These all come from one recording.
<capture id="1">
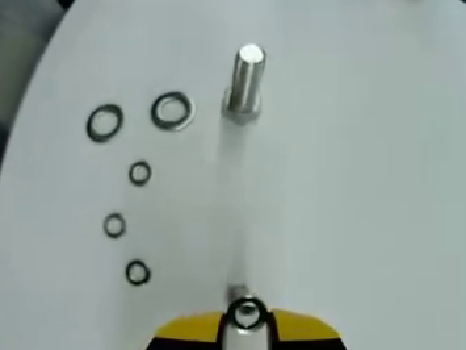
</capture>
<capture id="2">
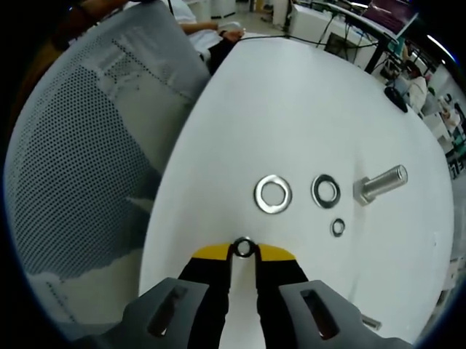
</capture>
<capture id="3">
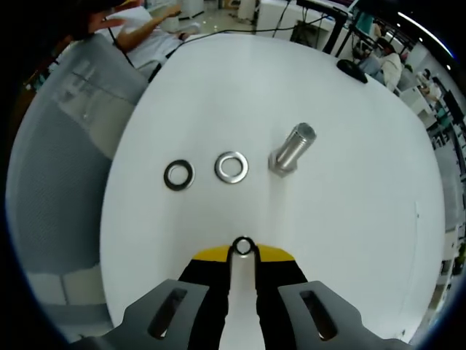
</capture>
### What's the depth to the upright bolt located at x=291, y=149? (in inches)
4.8in.

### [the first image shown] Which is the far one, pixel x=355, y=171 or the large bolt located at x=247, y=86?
Pixel x=355, y=171.

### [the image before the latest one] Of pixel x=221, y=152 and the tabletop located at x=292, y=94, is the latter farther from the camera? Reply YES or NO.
YES.

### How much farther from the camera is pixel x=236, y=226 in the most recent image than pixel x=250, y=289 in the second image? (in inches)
1.5in.

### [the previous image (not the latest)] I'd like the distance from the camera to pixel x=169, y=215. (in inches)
5.1in.

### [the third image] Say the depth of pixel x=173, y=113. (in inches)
7.3in.

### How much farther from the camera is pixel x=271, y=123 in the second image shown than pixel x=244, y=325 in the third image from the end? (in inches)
1.6in.

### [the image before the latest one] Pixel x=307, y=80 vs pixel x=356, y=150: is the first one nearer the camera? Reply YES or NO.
NO.

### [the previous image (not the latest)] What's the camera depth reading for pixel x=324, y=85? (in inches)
7.8in.

